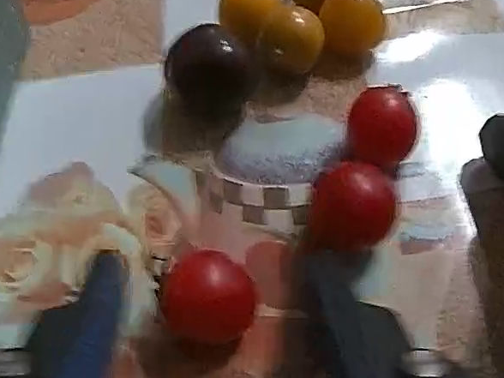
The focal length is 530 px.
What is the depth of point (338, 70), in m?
0.170
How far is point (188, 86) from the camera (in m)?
0.149
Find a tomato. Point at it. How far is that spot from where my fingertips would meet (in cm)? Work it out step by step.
Where the fingertips would meet: pixel (213, 265), depth ≈ 13.1 cm
Tomato: pixel (207, 297), depth ≈ 10.9 cm
Ahead = object depth - fingertip depth = 10.9 - 13.1 = -2.2 cm
Right of the fingertips ≈ -0.1 cm
Down from the fingertips ≈ 0.2 cm
Straight-line distance = √(ahead² + right² + down²) = √((-2.2)² + (-0.1)² + 0.2²) = 2.2 cm
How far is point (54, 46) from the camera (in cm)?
19.1
